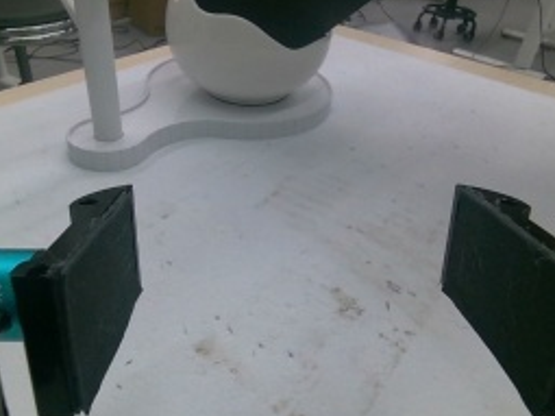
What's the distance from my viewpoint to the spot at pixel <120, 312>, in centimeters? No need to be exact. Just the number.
10
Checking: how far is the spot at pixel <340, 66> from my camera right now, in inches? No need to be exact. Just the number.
21
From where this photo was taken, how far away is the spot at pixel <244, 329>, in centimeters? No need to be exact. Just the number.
22
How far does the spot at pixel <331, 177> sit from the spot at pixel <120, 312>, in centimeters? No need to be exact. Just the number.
26
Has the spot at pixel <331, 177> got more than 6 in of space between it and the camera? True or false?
true
